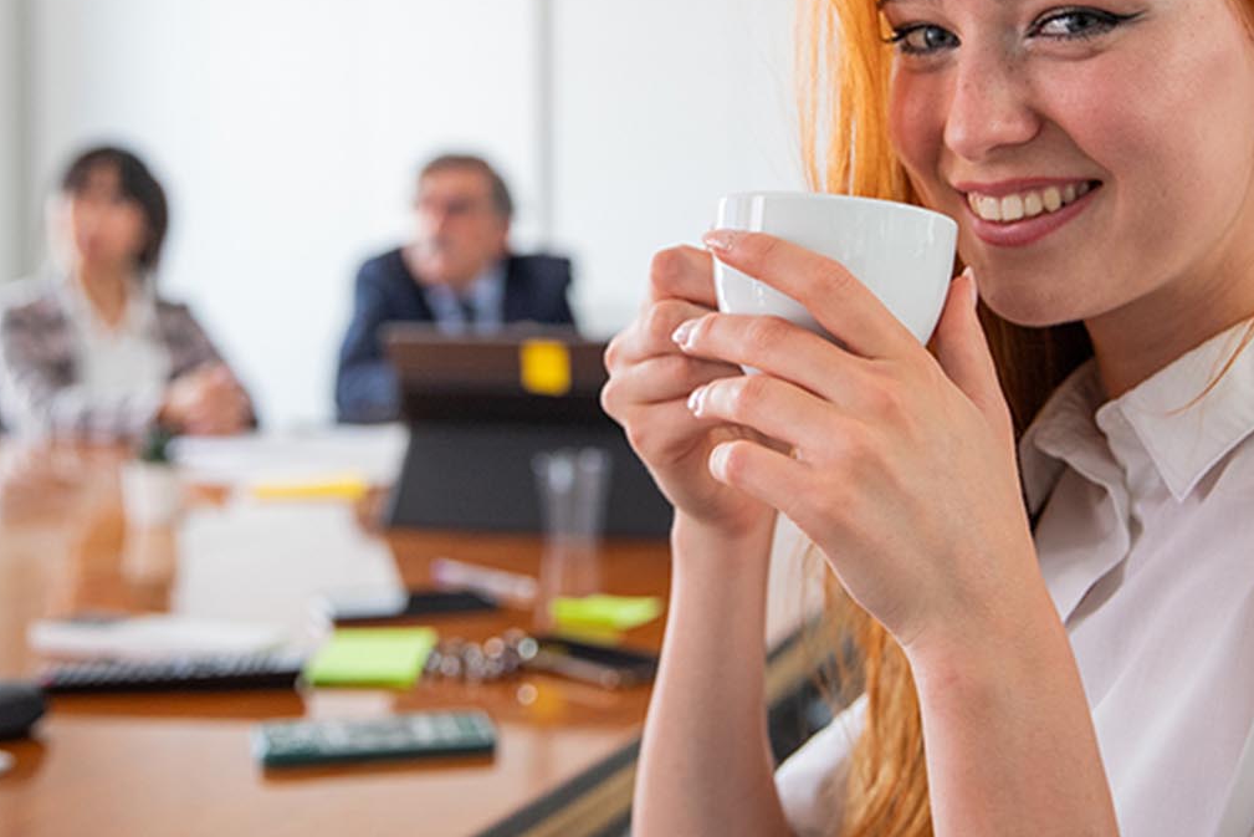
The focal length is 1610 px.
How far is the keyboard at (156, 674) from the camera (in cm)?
146.0
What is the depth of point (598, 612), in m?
1.708
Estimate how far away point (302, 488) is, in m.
2.512
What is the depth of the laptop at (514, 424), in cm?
220.9
